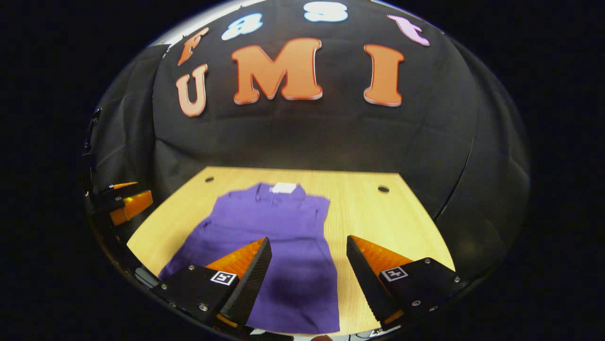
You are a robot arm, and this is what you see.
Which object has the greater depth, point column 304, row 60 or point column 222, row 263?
Point column 304, row 60.
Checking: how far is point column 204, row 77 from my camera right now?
44.1 cm.
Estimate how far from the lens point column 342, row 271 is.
26.9 cm.
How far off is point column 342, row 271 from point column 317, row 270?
5.8 cm.
